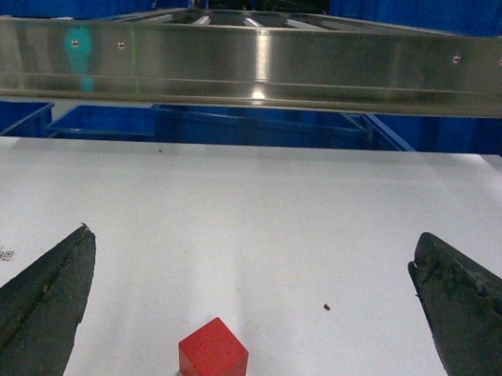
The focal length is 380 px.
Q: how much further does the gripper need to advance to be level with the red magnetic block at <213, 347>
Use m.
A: Roughly 0.077 m.
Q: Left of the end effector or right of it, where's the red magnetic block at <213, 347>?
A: Left.
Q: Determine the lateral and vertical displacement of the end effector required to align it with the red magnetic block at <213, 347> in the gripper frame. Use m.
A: Left: 0.013 m / down: 0.164 m.
